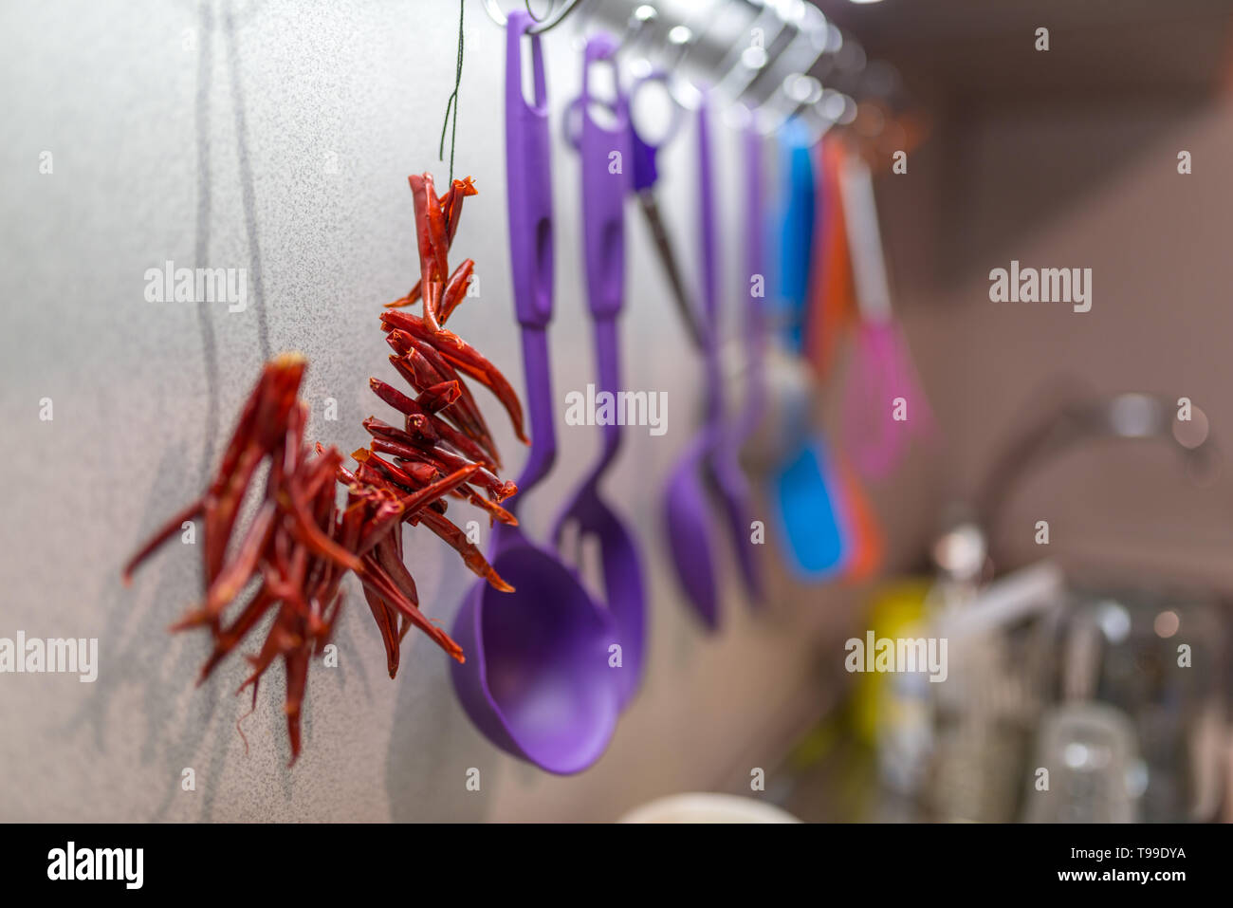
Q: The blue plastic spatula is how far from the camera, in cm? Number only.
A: 83.4
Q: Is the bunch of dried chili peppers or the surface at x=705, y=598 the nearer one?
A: bunch of dried chili peppers
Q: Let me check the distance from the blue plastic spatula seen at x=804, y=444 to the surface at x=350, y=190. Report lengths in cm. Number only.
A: 43.4
